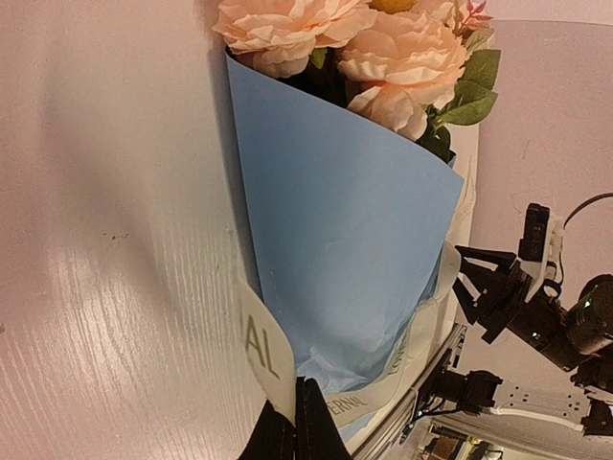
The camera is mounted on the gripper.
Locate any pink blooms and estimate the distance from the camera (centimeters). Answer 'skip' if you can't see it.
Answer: column 402, row 57, 11.7 cm
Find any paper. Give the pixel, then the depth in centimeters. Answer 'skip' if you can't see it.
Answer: column 345, row 220, 15.0 cm
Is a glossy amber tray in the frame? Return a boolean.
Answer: False
